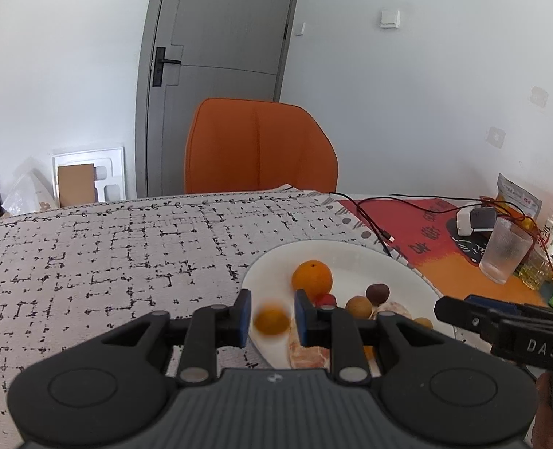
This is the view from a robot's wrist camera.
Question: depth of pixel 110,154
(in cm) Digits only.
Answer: 131.1

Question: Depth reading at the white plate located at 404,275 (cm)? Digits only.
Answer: 27.8

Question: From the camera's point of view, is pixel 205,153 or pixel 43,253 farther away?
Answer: pixel 205,153

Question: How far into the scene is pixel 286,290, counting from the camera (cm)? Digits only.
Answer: 26.1

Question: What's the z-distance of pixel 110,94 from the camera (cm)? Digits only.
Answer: 116.5

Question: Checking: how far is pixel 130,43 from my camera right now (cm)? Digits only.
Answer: 106.9

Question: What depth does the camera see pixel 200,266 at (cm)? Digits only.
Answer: 28.5

